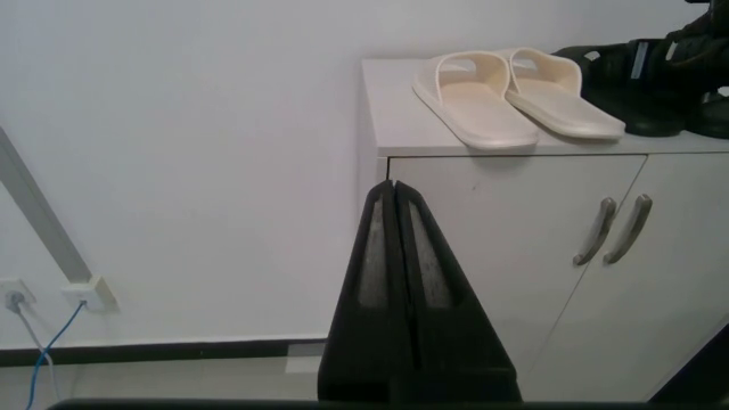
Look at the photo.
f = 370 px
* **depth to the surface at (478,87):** 14.8 inches
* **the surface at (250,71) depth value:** 20.4 inches
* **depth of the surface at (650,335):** 20.0 inches
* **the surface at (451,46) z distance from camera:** 20.5 inches
